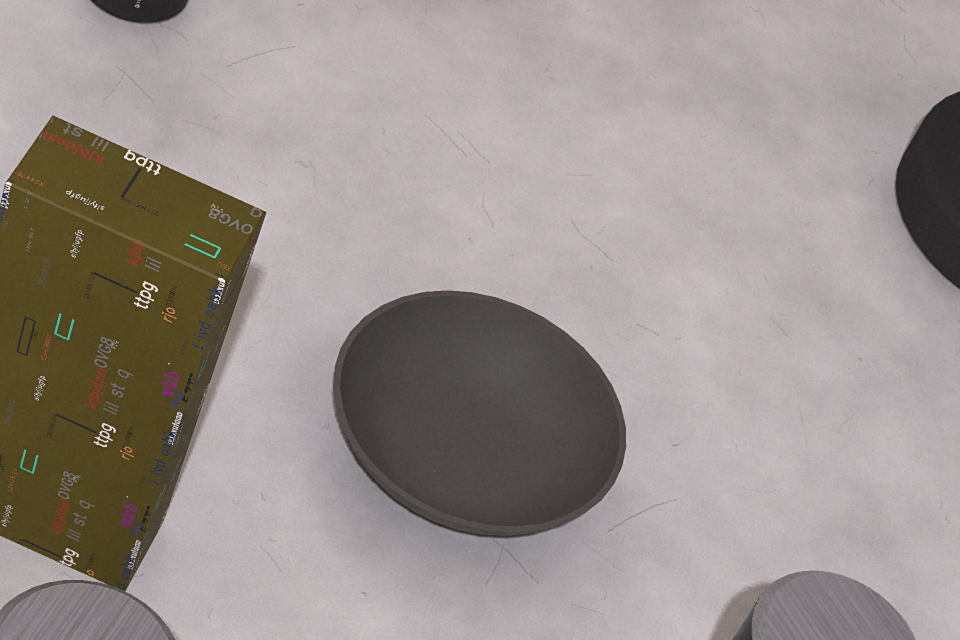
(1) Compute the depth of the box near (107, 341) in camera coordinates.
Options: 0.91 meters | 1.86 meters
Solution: 0.91 meters
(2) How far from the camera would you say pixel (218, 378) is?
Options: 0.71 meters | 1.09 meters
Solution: 1.09 meters
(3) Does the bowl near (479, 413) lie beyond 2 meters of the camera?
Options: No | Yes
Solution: No
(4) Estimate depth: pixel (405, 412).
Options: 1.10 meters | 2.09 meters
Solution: 1.10 meters
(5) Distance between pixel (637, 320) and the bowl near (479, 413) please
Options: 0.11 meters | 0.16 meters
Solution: 0.11 meters
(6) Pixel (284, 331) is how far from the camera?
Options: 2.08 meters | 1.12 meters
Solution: 1.12 meters
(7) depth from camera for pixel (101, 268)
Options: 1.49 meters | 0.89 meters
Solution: 0.89 meters
